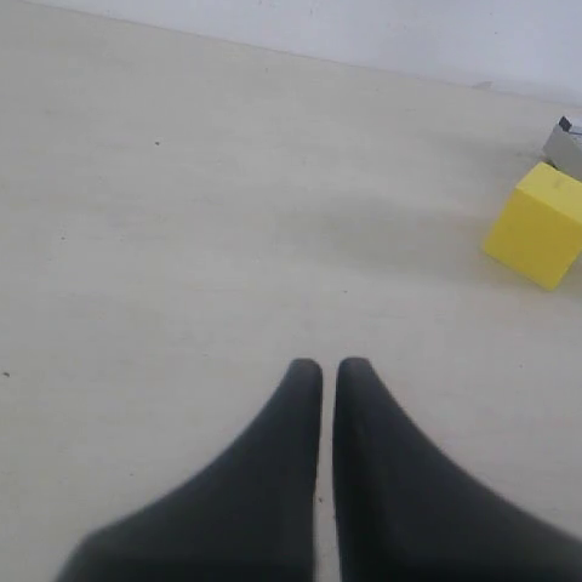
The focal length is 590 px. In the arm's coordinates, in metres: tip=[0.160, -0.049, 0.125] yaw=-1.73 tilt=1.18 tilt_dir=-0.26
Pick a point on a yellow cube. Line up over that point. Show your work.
Yellow cube: at (546, 226)
Going straight down, the gripper lands: below the image
Error right in the image ≈ 0.177 m
Error up in the image ≈ 0.255 m
Image right, in the arm's axes = (cos(yaw), sin(yaw)) = (cos(-1.73), sin(-1.73)) = (-0.159, -0.987)
Image up, in the arm's axes = (-sin(yaw), cos(yaw)) = (0.987, -0.159)
Move = error right · image right + error up · image up = 0.177 · (-0.159, -0.987) + 0.255 · (0.987, -0.159) = (0.224, -0.215) m
New position = tip + move = (0.160, -0.049) + (0.224, -0.215) = (0.384, -0.264) m
Length of the move = √(0.224² + (-0.215)²) = 0.310 m
Lined up to begin with (within 0.02 m)? 0.310 ≥ 0.02, so no
